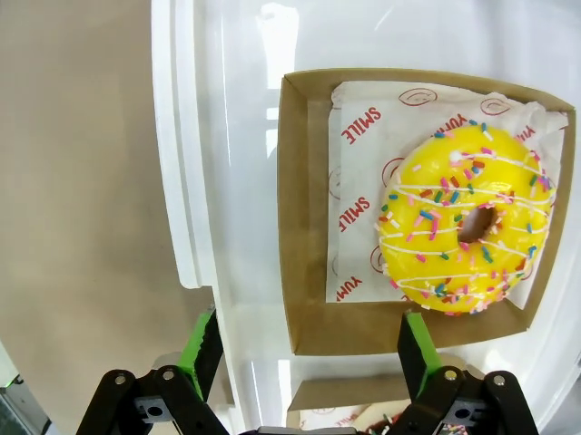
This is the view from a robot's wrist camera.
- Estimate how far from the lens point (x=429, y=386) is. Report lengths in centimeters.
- Approx. 9 centimeters.
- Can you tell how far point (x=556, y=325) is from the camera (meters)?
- Approx. 0.19 meters.
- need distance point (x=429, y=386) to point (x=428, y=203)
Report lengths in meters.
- Approx. 0.07 meters.
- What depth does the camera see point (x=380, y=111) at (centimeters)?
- Approx. 14 centimeters.
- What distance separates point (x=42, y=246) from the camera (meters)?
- Approx. 0.18 meters.
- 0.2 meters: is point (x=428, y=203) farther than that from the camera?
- Nope.
